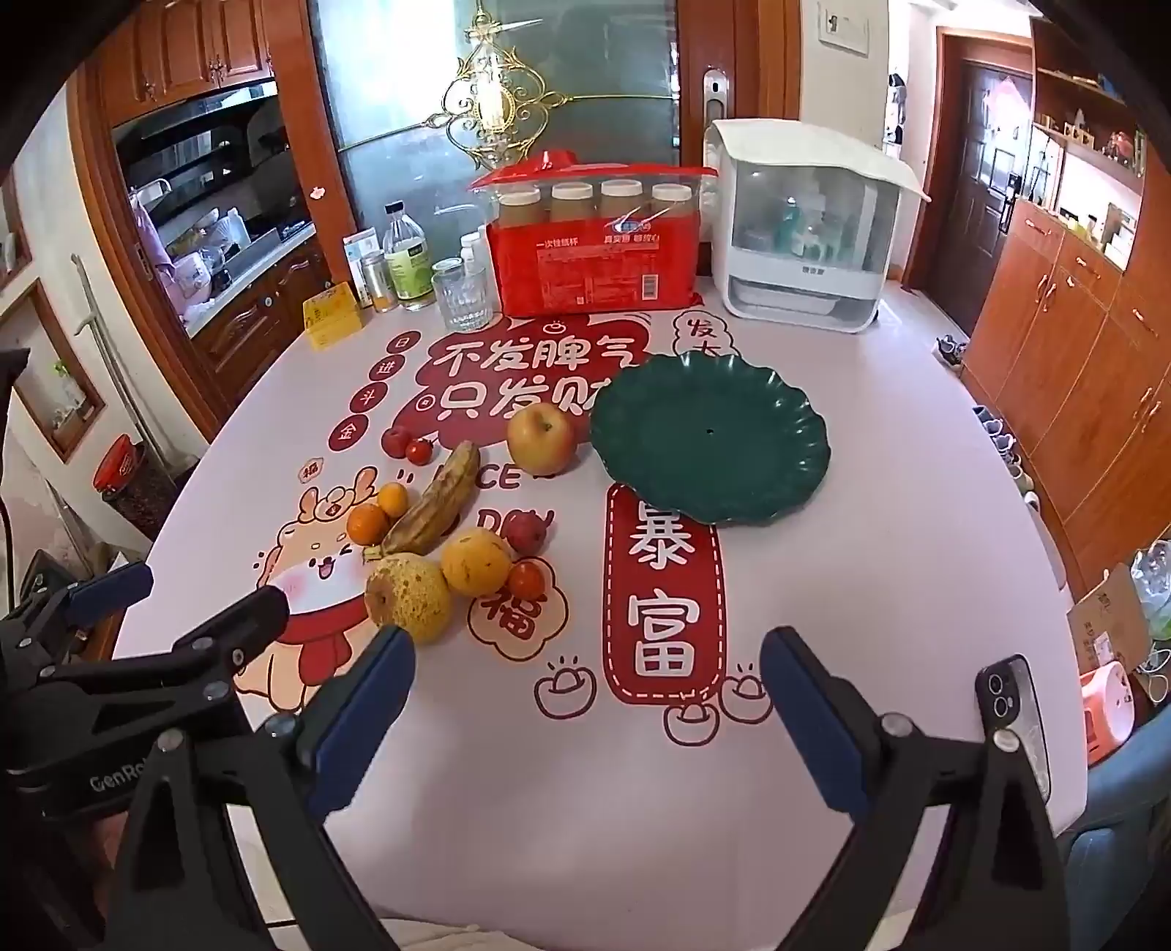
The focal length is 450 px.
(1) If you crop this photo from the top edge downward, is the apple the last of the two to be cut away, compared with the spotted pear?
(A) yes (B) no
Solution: B
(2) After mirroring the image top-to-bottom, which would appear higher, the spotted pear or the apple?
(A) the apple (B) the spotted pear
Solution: B
